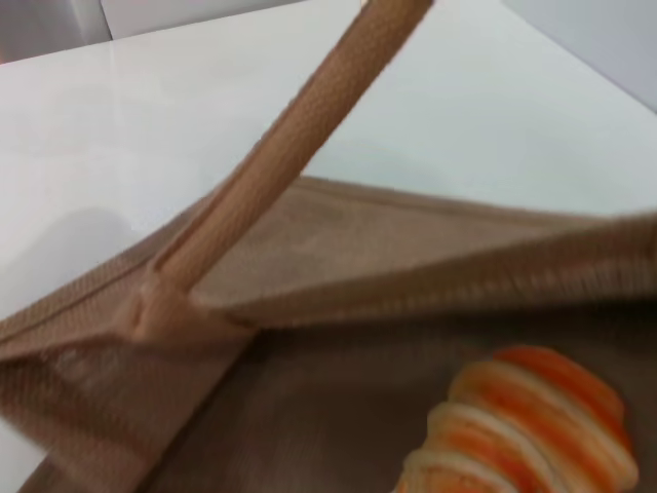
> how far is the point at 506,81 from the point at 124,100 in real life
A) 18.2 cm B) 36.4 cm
B)
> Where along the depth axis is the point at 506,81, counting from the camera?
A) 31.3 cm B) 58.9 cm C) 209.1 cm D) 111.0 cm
B)
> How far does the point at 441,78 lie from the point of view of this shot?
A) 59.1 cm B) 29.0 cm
A)
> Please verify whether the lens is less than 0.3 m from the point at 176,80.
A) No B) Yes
A)
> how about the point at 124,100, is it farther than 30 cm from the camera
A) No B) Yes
B)
